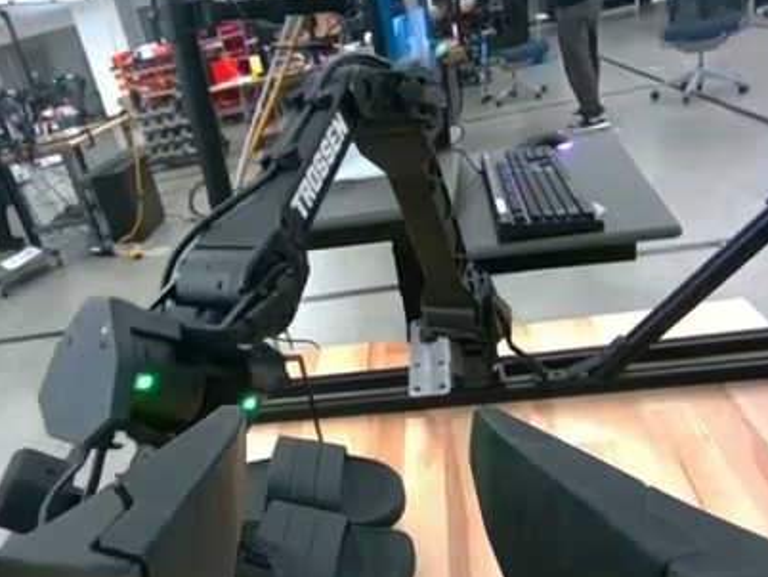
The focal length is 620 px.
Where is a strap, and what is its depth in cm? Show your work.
Pixel: (308, 461)
Edges: (270, 469), (342, 478)
Size in pixels = √((342 - 270)² + (478 - 469)²) = 73 px
Real size ≈ 6.5 cm
Depth = focal length × real size / size in pixels = 620 × 6.5 / 73 = 55.2 cm
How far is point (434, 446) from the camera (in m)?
0.705
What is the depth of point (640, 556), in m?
0.061
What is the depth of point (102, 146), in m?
4.894
